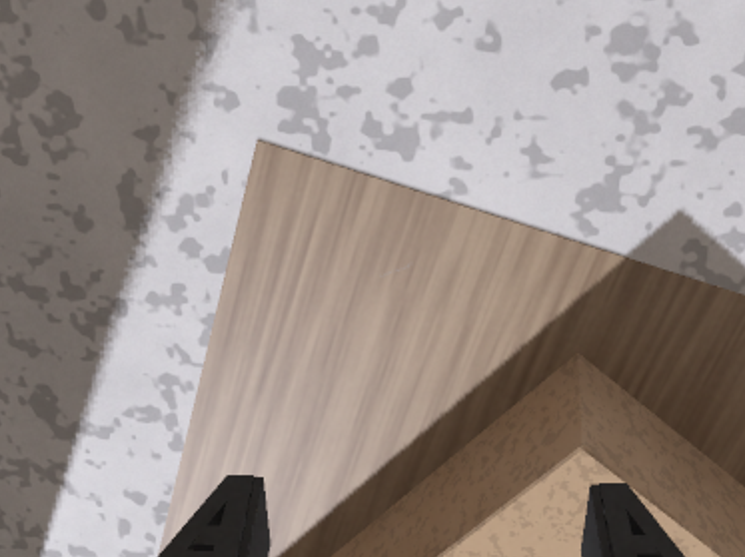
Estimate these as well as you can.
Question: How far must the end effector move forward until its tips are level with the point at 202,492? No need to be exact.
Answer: 0.16 m.

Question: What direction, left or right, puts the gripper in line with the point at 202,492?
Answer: Left.

